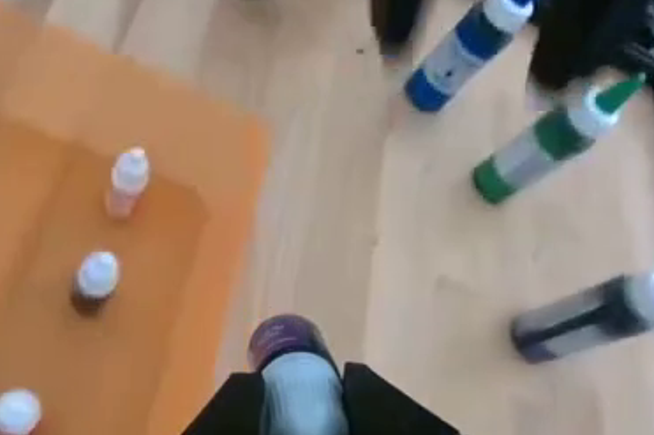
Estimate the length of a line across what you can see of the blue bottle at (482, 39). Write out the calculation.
Real span ≈ 3.3 cm
Opposite edges: (461, 18), (497, 54)
Span in the image = √((497 − 461)² + (54 − 18)²) = 51 px
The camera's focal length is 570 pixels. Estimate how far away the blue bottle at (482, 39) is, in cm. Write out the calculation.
Distance from the camera = focal length × real span / span in the image = 570 × 3.3 / 51 = 36.9 cm
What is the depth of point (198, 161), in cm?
33.0
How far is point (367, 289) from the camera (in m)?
0.345
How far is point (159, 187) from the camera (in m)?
0.316
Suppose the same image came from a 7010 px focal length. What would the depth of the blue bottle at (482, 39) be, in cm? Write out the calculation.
Distance from the camera = focal length × real span / span in the image = 7010 × 3.3 / 51 = 453.6 cm
